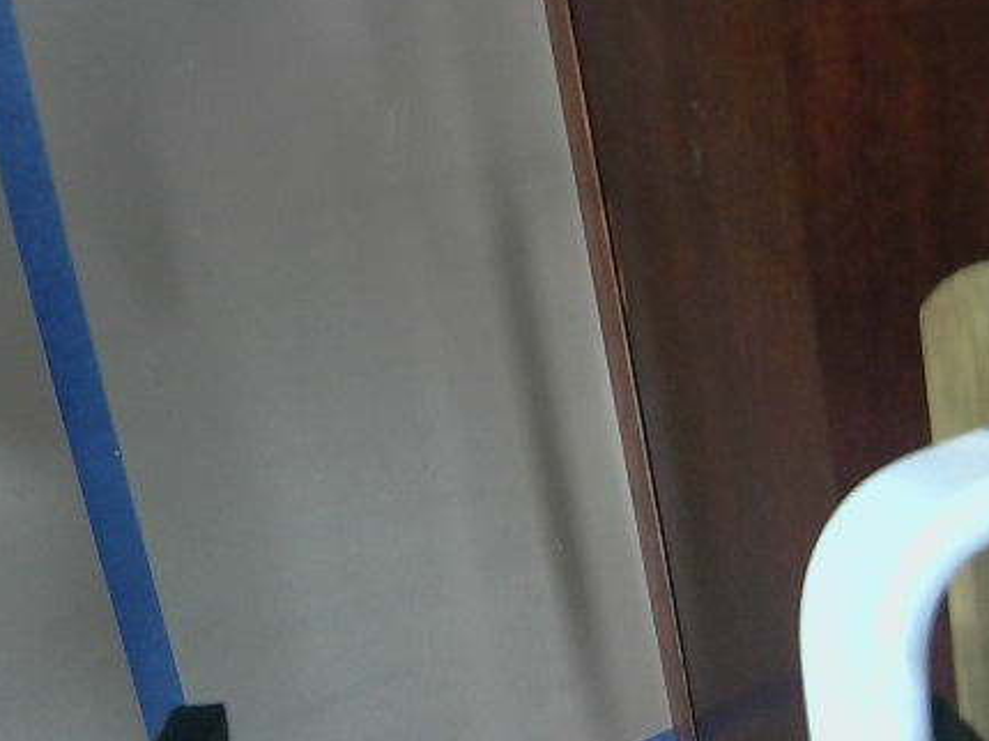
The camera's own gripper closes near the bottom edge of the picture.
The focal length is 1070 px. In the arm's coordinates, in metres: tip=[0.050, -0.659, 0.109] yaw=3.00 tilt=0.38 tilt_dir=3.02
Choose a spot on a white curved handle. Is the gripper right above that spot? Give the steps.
White curved handle: at (930, 509)
Where the gripper would land: (352, 532)
Error right in the image ≈ 0.037 m
Error up in the image ≈ 0.038 m
Image right, in the arm's axes = (cos(yaw), sin(yaw)) = (cos(3.00), sin(3.00)) = (-0.990, 0.141)
Image up, in the arm's axes = (-sin(yaw), cos(yaw)) = (-0.141, -0.990)
Move = error right × image right + error up × image up = 0.037 × (-0.990, 0.141) + 0.038 × (-0.141, -0.990) = (-0.042, -0.032) m
Goal = tip + move = (0.050, -0.659) + (-0.042, -0.032) = (0.008, -0.691) m
Length of the move = √((-0.042)² + (-0.032)²) = 0.053 m
Lined up (within 0.02 m)? 0.053 ≥ 0.02, so no
